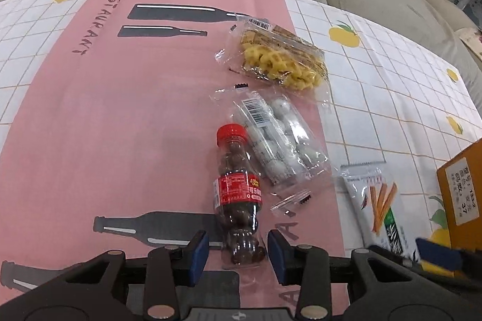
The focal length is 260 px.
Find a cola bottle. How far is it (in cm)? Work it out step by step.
Location: (238, 197)
Endpoints: (214, 196), (261, 193)
Apparent span = √((261 - 214)² + (196 - 193)²) = 47 px
Real span ≈ 3.0 cm
Depth = focal length · real span / apparent span = 260 · 3.0 / 47 = 16.6 cm
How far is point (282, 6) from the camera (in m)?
0.32
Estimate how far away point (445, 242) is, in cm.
21.0
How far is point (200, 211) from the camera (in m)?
0.17
